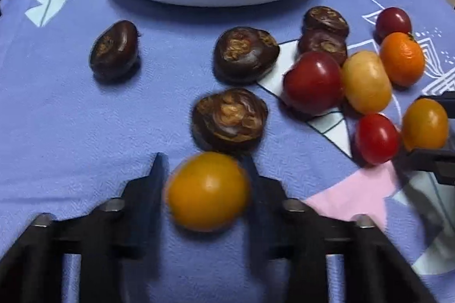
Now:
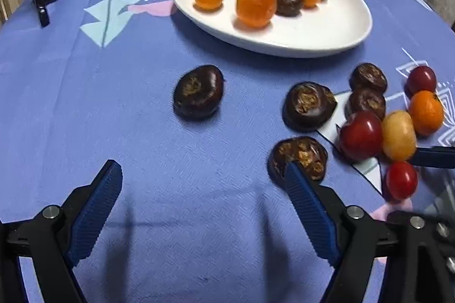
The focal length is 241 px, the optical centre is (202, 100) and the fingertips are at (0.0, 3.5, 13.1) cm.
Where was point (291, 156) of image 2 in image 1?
[213, 112]
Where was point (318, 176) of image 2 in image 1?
[252, 135]
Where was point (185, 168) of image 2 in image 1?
[96, 134]
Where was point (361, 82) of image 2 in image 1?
[313, 25]
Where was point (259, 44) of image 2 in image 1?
out of view
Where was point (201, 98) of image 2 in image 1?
[110, 54]
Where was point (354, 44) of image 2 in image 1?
out of view
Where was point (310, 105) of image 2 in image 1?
[242, 50]
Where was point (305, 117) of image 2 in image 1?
[236, 65]
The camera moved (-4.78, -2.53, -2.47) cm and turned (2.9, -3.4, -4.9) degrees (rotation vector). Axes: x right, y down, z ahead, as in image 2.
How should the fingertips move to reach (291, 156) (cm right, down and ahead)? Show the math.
In image 1: (213, 112)
Lens distortion: too large to triangulate
Depth by eye ≈ 14.9 cm
Right of the camera ≈ 5.9 cm
Down from the camera ≈ 3.7 cm
From the fingertips = (right, down, depth) − fingertips = (5.9, 3.7, 14.9) − (0.0, 3.5, 13.1) = (5.9, 0.2, 1.8) cm
Between the fingers? no
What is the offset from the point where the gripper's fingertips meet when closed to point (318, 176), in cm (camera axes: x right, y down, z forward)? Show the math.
In image 1: (252, 135)
Lens distortion: too large to triangulate
Depth by eye ≈ 14.1 cm
Right of the camera ≈ 7.7 cm
Down from the camera ≈ 5.1 cm
From the fingertips = (right, down, depth) − fingertips = (7.7, 5.1, 14.1) − (0.0, 3.5, 13.1) = (7.7, 1.6, 1.0) cm
Between the fingers? no
